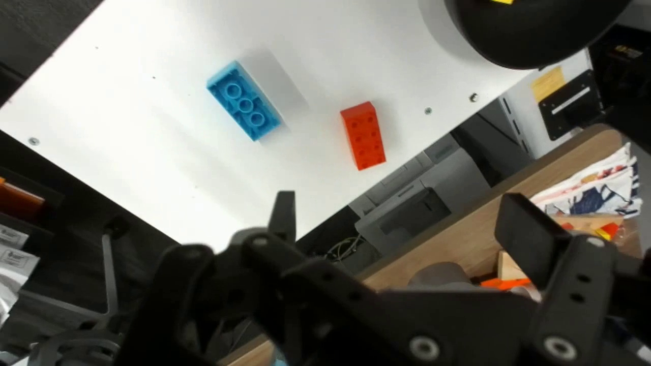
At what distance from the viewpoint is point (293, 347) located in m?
0.101

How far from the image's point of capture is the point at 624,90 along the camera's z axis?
0.998 meters

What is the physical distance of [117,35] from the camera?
304mm

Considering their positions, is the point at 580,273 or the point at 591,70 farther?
the point at 591,70

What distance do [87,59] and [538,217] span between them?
0.345 meters

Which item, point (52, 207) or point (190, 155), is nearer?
point (190, 155)

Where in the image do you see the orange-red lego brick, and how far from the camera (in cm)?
(363, 136), 36.6 cm

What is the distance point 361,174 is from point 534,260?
0.941 ft

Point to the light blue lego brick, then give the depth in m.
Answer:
[243,100], 0.334 m

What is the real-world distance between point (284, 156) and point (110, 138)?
0.533ft

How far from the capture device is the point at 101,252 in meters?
1.293

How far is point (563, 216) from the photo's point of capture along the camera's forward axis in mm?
592

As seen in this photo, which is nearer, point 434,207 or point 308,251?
point 434,207

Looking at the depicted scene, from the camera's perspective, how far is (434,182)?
42.05 inches

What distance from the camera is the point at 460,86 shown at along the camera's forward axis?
1.249ft

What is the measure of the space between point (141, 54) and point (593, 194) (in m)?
0.643

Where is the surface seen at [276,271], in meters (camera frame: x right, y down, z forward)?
(-0.013, 0.023, 0.099)

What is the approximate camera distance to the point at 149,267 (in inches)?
53.07

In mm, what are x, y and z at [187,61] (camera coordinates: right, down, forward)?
(-121, -107, 323)
